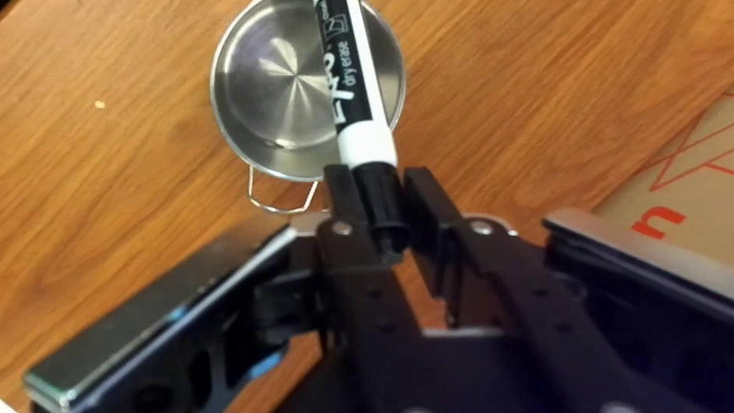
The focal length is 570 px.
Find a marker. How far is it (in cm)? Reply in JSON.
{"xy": [367, 151], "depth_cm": 17.2}
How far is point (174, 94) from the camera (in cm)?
33.4
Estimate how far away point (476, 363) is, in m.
0.085
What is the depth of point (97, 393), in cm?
8.0
